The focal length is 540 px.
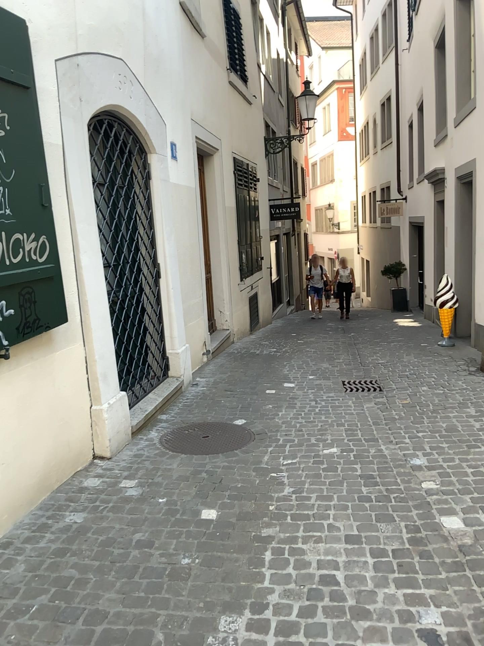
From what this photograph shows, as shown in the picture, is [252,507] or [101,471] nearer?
[252,507]

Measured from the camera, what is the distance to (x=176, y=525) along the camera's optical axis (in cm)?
276

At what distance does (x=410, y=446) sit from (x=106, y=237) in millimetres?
2643

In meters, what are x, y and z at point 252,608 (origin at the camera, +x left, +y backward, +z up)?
(-0.04, -2.12, -1.13)

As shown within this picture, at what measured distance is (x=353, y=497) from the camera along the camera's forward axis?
2.96m

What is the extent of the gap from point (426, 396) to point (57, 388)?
3034 mm

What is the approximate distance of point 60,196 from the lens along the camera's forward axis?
3264 millimetres

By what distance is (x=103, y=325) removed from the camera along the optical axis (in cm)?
370

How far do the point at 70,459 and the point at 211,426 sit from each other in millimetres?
1220

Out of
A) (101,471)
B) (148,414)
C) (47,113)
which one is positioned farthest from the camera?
(148,414)

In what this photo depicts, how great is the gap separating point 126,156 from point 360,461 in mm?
3053

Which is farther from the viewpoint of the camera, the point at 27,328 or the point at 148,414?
the point at 148,414

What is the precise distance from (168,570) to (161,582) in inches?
3.5

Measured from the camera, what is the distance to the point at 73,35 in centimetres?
341

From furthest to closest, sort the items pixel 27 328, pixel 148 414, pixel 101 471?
pixel 148 414 > pixel 101 471 > pixel 27 328

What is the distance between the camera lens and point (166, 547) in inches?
101

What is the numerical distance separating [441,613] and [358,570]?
38 cm

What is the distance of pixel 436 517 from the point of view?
2.69m

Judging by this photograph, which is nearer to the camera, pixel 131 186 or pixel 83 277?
pixel 83 277

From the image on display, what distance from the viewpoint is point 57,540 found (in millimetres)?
2637

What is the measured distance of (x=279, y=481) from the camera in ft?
10.6

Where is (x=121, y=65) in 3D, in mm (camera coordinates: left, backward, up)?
(924, -4074, 1932)

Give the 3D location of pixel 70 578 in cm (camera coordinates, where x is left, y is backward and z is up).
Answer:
(75, -235, -112)
